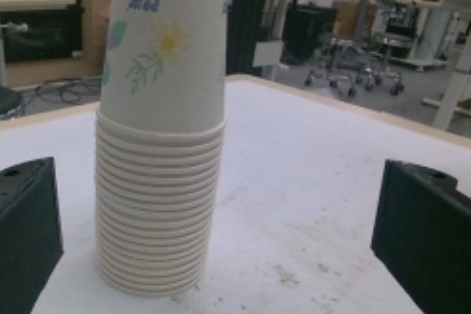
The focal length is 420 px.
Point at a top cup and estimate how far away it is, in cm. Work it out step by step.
Position in the image: (163, 66)
Edge pixels: (107, 38), (225, 47)
Size in pixels = √((225 - 107)² + (47 - 38)²) = 118 px
Physical size ≈ 5.7 cm
Depth = focal length × physical size / size in pixels = 420 × 5.7 / 118 = 20.3 cm
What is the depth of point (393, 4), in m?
4.262
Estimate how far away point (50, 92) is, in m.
2.587
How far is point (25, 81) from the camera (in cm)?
265.2
